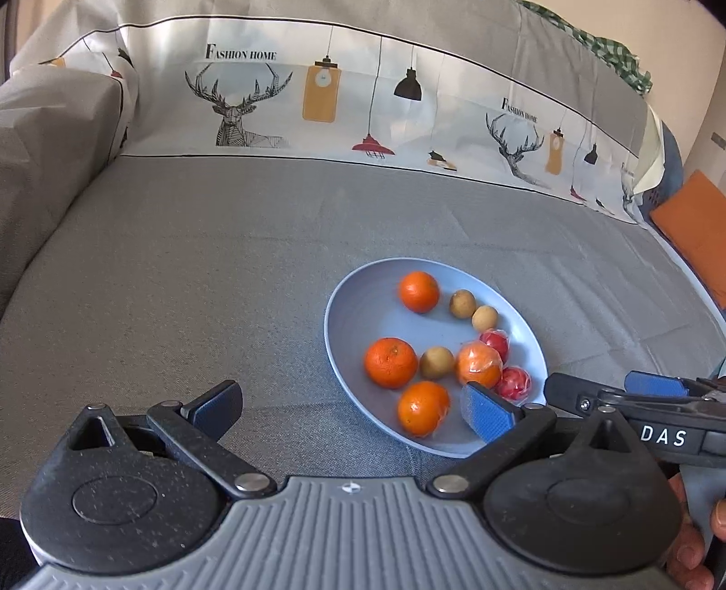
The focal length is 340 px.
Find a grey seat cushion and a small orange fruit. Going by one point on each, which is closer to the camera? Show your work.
Grey seat cushion: at (185, 275), depth ≈ 27.7 cm
Small orange fruit: at (391, 361), depth ≈ 23.1 cm
Comparison: 23.1 < 27.7
Closer: small orange fruit
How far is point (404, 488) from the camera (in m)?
0.06
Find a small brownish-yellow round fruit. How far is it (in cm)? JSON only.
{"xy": [462, 304], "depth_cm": 30.4}
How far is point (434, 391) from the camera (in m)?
0.21
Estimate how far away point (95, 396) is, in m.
0.17
